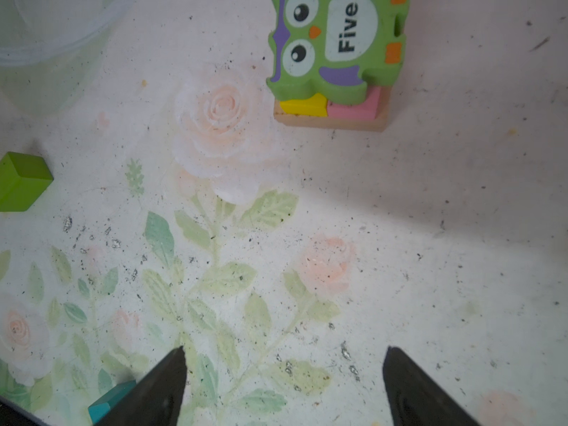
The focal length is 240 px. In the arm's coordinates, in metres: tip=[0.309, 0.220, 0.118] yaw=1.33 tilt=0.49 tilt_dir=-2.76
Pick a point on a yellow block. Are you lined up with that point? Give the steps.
Yellow block: at (314, 105)
Where the gripper would land: (321, 281)
Gap right in the image ≈ 0.001 m
Gap up in the image ≈ 0.114 m
Image right, in the arm's axes = (cos(yaw), sin(yaw)) = (cos(1.33), sin(1.33)) = (0.238, 0.971)
Image up, in the arm's axes = (-sin(yaw), cos(yaw)) = (-0.971, 0.238)
Move = gap right · image right + gap up · image up = 0.001 · (0.238, 0.971) + 0.114 · (-0.971, 0.238) = (-0.110, 0.028) m
Goal = tip + move = (0.309, 0.220) + (-0.110, 0.028) = (0.199, 0.248) m
Distance to move = √((-0.110)² + 0.028²) = 0.114 m
Lined up (within 0.02 m)? 0.114 ≥ 0.02, so no
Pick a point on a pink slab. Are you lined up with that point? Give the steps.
Pink slab: at (364, 111)
Where the gripper would land: (321, 281)
Gap right in the image ≈ 0.030 m
Gap up in the image ≈ 0.108 m
Image right, in the arm's axes = (cos(yaw), sin(yaw)) = (cos(1.33), sin(1.33)) = (0.238, 0.971)
Image up, in the arm's axes = (-sin(yaw), cos(yaw)) = (-0.971, 0.238)
Move = gap right · image right + gap up · image up = 0.030 · (0.238, 0.971) + 0.108 · (-0.971, 0.238) = (-0.098, 0.055) m
Goal = tip + move = (0.309, 0.220) + (-0.098, 0.055) = (0.211, 0.275) m
Distance to move = √((-0.098)² + 0.055²) = 0.112 m
Lined up (within 0.02 m)? 0.112 ≥ 0.02, so no
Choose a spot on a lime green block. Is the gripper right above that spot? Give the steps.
Lime green block: at (20, 178)
Where the gripper would land: (321, 281)
Gap right in the image ≈ -0.296 m
Gap up in the image ≈ 0.085 m
Image right, in the arm's axes = (cos(yaw), sin(yaw)) = (cos(1.33), sin(1.33)) = (0.238, 0.971)
Image up, in the arm's axes = (-sin(yaw), cos(yaw)) = (-0.971, 0.238)
Move = gap right · image right + gap up · image up = -0.296 · (0.238, 0.971) + 0.085 · (-0.971, 0.238) = (-0.153, -0.267) m
Goal = tip + move = (0.309, 0.220) + (-0.153, -0.267) = (0.156, -0.047) m
Distance to move = √((-0.153)² + (-0.267)²) = 0.308 m
Lined up (within 0.02 m)? 0.308 ≥ 0.02, so no
